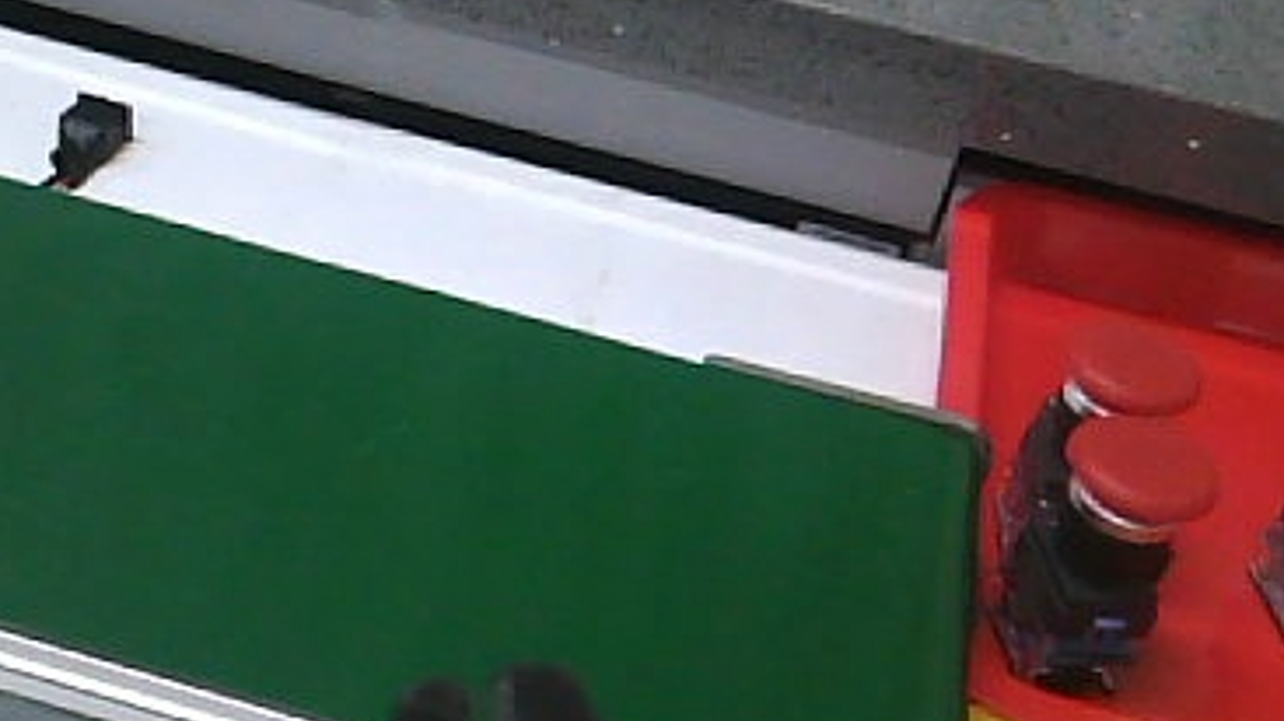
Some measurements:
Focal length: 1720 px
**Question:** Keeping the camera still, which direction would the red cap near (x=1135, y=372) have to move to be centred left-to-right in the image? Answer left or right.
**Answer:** left

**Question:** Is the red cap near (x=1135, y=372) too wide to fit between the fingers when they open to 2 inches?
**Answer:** No.

